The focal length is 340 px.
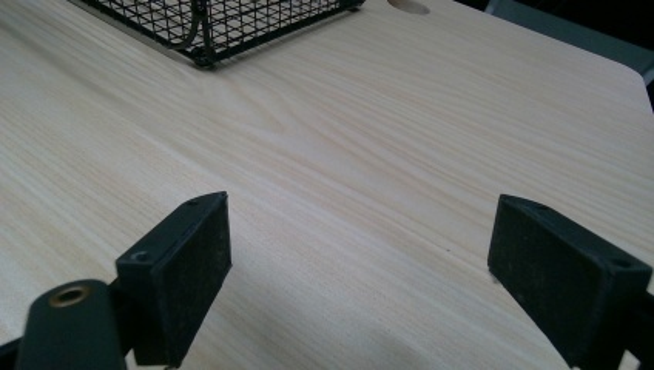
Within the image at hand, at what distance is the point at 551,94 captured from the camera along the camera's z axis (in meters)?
0.277

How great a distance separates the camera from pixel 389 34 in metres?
0.299

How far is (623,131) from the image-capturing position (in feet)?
0.841

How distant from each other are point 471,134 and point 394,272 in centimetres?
12.2

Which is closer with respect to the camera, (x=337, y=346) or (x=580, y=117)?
(x=337, y=346)

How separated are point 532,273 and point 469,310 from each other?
2.40 inches

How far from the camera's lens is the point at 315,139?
184 mm

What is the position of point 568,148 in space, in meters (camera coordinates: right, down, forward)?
(0.164, -0.025, 0.225)

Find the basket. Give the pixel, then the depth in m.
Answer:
(209, 30), 0.195 m

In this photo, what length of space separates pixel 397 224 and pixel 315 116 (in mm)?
83

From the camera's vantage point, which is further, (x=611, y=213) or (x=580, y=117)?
(x=580, y=117)

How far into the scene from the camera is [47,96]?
168 millimetres

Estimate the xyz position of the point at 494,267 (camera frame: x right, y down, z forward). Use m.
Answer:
(0.047, 0.023, 0.093)

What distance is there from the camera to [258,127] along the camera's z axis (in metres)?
0.181

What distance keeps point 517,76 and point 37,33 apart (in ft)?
1.157

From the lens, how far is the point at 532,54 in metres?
0.329

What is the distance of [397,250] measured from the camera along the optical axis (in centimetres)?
14.4
